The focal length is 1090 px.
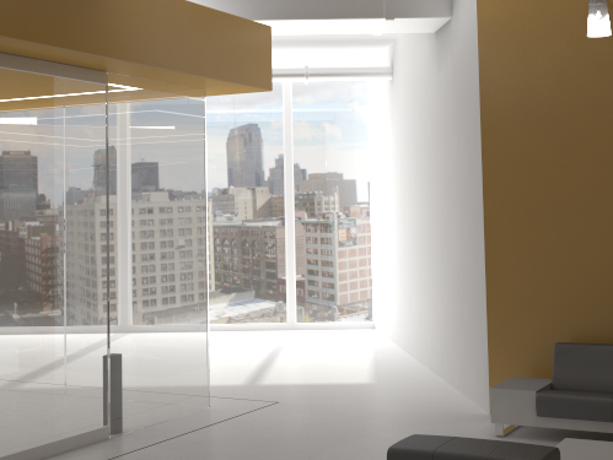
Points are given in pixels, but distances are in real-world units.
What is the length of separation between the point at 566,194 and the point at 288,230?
8714 mm

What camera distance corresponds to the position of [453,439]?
7624 millimetres

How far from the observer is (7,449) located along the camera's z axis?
8.56m

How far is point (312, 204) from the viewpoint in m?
18.9

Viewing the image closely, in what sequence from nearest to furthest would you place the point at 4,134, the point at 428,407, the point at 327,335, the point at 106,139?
the point at 4,134, the point at 106,139, the point at 428,407, the point at 327,335

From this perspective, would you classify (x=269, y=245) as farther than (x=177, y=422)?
Yes

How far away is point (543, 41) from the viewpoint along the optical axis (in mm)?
10589

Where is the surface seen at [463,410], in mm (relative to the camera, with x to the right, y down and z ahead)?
(1543, 1773, 11146)

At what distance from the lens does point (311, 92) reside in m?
18.8

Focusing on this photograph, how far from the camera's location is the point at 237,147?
1875 cm

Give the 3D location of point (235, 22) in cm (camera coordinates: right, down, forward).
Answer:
(-72, -209, 1085)

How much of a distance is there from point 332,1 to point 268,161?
7072 mm

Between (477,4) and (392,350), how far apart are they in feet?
21.4

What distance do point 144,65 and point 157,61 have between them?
212 mm

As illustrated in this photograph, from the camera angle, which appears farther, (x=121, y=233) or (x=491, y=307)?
(x=491, y=307)

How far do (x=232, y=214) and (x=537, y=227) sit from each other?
8.82 metres

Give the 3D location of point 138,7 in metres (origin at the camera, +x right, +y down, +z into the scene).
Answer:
(-1.46, -1.93, 9.30)

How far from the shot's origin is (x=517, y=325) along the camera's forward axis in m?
10.8

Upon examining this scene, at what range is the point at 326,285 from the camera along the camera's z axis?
62.0 feet

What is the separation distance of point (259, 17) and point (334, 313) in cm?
805

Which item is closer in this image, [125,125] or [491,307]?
[125,125]

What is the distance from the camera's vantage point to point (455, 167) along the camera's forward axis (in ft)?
39.7

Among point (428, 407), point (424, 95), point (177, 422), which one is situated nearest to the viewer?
point (177, 422)
